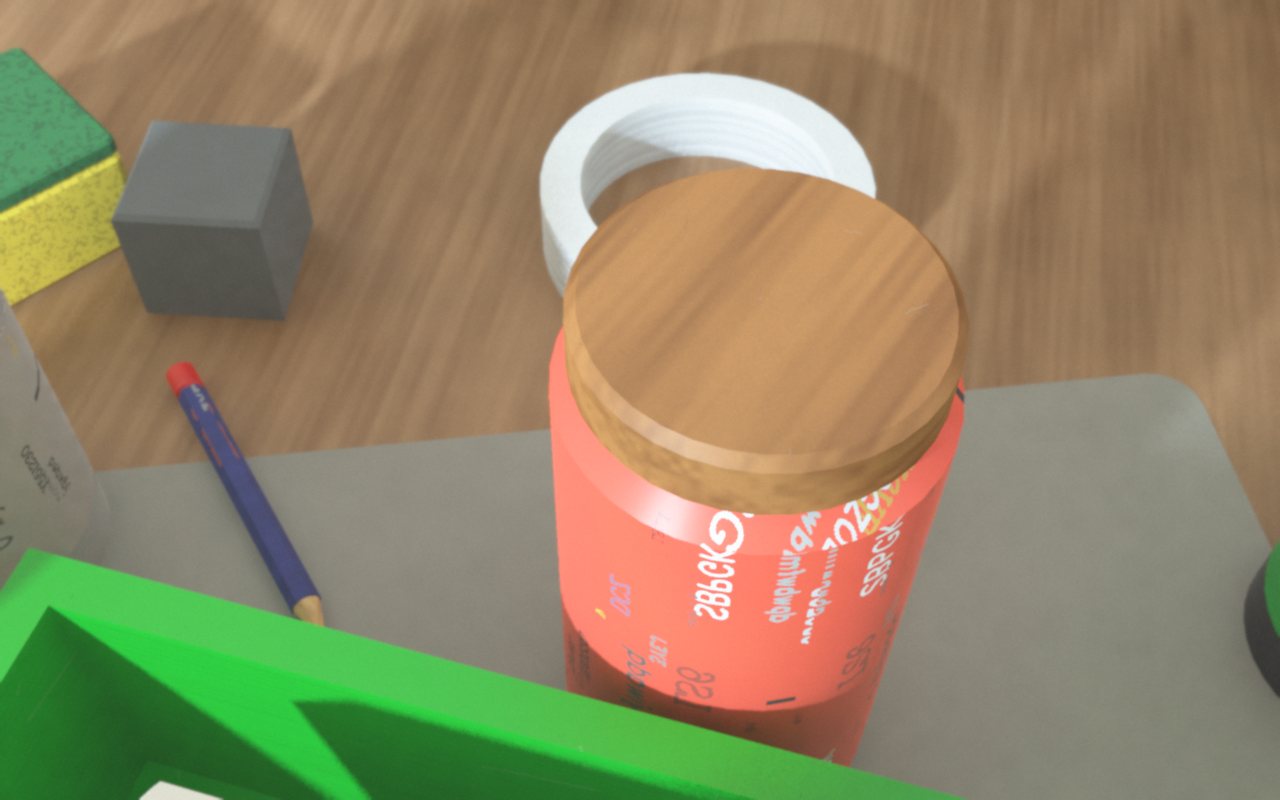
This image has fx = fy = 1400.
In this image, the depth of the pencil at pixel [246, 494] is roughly 0.365 m.
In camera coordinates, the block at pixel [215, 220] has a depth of 0.381 m.
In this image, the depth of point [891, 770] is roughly 0.329 m.
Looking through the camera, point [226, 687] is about 0.275 m away.
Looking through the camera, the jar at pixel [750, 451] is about 0.205 m away.
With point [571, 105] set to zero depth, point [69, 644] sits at -0.194 m.
